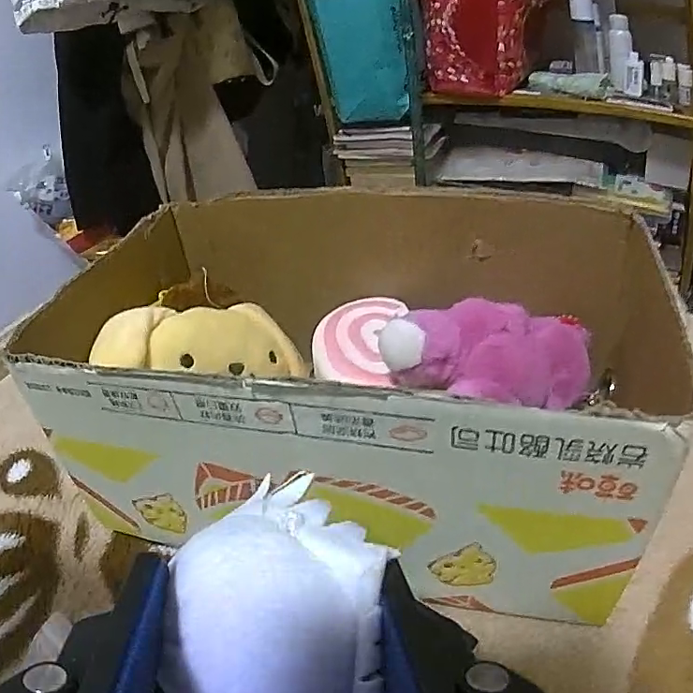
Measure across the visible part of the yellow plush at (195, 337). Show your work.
Actual size ≈ 9.5 cm
Endpoints: (99, 333), (291, 341)
Size in pixels = sqrt((291 - 99)^2 + (341 - 333)^2) = 192 px
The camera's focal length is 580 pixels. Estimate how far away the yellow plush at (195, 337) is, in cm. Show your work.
Depth = focal length * actual size / size in pixels = 580 * 9.5 / 192 = 28.7 cm
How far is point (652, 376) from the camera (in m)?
0.177
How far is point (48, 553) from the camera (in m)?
0.283
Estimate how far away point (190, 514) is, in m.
0.236
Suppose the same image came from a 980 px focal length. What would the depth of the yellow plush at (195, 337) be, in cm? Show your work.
Depth = focal length * actual size / size in pixels = 980 * 9.5 / 192 = 48.5 cm
